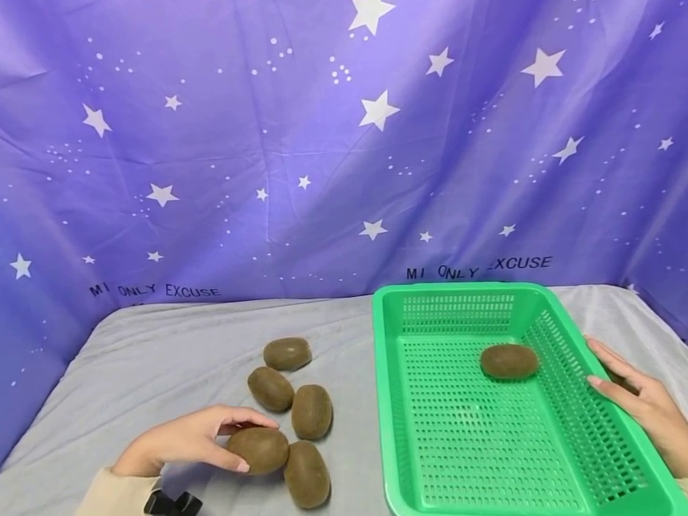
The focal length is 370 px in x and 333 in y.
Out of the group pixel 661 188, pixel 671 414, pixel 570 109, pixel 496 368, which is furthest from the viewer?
pixel 661 188

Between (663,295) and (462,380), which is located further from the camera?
(663,295)

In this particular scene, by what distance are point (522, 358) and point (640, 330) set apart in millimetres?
241

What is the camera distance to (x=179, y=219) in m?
0.597

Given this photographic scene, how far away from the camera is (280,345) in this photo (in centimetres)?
59.5

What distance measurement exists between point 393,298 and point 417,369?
4.92 inches

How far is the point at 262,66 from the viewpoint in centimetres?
45.9

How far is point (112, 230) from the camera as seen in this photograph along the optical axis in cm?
62.1

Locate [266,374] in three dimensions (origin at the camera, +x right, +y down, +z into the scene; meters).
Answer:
(-0.112, 0.188, 0.537)

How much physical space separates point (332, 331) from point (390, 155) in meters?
0.342

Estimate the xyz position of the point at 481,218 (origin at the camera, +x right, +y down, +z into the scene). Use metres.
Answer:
(0.218, -0.070, 0.607)

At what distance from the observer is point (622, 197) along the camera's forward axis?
1.981 ft

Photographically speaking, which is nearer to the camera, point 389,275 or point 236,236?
point 236,236

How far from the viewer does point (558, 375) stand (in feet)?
1.686

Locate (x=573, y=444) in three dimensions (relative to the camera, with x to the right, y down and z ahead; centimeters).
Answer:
(28.0, 25.4, 47.3)

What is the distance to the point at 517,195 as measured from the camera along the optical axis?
0.580m

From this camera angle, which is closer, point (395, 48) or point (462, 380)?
point (395, 48)

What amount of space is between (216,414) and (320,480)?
0.149m

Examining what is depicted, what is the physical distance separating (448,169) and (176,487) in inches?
23.77

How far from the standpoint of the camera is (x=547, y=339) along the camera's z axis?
546mm

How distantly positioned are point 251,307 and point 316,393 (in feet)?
0.857

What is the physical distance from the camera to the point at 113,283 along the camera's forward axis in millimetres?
708

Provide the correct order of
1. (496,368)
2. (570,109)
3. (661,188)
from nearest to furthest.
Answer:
(570,109) < (496,368) < (661,188)
